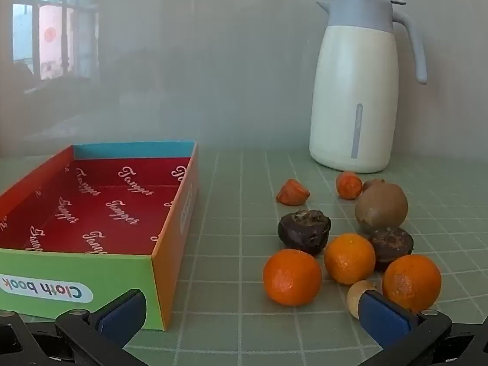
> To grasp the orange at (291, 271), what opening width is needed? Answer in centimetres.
3.9
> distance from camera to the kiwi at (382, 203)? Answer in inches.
11.2
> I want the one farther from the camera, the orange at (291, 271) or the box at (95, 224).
box
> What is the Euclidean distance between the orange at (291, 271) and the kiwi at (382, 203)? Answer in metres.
0.135
